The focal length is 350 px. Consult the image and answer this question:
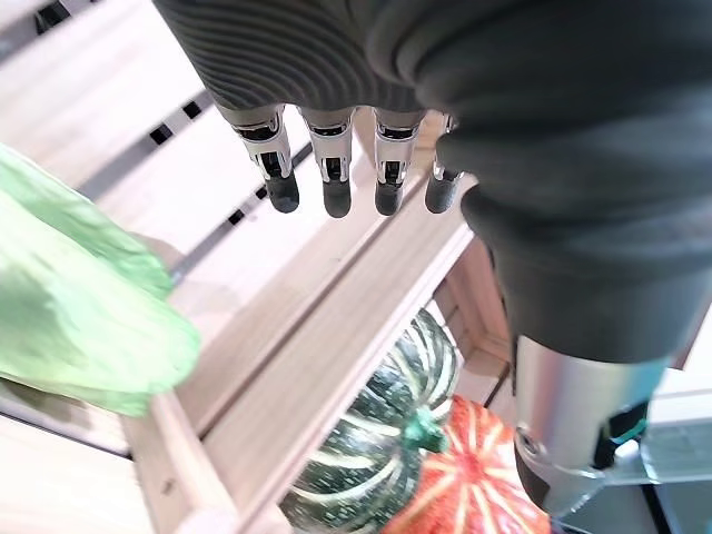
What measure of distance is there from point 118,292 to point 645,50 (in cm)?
19.6

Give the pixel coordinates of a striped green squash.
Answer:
(378, 446)

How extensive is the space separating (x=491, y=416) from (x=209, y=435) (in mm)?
356

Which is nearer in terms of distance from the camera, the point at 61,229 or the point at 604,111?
the point at 604,111

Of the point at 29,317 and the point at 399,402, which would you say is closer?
the point at 29,317

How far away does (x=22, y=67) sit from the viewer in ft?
0.562

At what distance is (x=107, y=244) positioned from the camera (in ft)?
0.647

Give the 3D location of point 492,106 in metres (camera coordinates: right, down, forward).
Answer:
(0.018, -0.026, 0.049)

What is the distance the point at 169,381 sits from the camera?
17.7 cm

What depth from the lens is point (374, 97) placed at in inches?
3.26

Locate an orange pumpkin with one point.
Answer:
(467, 478)

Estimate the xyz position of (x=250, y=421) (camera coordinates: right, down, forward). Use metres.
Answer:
(-0.069, 0.083, 0.217)

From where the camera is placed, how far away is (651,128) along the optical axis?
0.131 ft

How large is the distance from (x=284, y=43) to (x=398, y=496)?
320mm

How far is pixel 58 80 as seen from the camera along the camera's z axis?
0.182 m

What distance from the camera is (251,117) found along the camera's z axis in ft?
0.337

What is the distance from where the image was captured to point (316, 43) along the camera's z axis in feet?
0.221

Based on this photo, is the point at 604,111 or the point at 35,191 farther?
the point at 35,191

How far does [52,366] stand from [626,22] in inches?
7.71
